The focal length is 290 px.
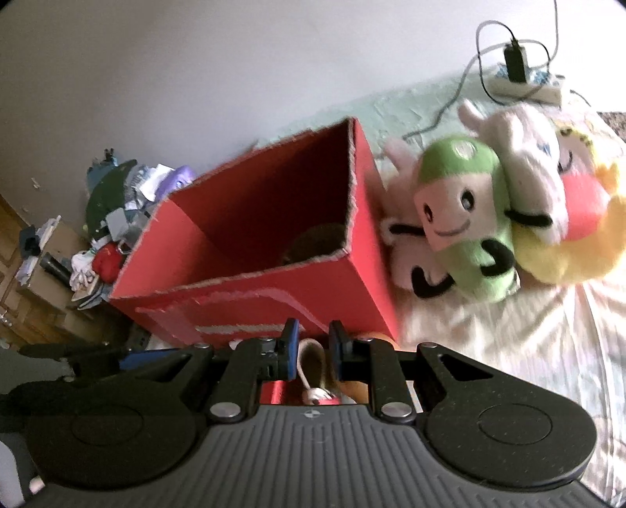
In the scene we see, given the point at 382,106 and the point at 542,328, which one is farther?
the point at 382,106

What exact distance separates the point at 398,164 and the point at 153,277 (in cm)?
32.9

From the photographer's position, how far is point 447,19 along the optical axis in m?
0.409

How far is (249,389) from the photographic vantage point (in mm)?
63

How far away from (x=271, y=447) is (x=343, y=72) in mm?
695

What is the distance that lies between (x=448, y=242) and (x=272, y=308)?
13.7 cm

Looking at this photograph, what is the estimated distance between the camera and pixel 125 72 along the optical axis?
1.992ft

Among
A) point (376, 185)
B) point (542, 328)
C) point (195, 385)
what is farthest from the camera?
point (376, 185)

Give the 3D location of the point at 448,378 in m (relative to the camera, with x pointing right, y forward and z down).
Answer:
(0.035, 0.065, 0.032)

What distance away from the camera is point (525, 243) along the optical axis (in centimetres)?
17.8

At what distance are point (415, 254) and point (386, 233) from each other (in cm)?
3.3

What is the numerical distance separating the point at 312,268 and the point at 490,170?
138 mm

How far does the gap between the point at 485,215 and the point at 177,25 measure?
0.785m

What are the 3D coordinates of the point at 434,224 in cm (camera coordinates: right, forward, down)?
(8.7, 19.7, -2.0)

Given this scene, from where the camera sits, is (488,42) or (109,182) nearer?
(488,42)

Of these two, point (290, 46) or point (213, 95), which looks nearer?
point (290, 46)

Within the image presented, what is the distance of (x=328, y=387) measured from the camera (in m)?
0.206

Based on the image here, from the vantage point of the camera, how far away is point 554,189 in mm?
134

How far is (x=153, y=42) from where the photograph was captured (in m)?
0.538

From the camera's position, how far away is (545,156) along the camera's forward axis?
5.72 inches

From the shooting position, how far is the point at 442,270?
0.682 ft

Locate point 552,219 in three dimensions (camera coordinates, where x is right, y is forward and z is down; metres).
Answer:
(0.153, 0.140, -0.022)

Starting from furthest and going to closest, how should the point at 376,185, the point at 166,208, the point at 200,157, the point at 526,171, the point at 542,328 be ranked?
the point at 200,157 → the point at 166,208 → the point at 376,185 → the point at 542,328 → the point at 526,171
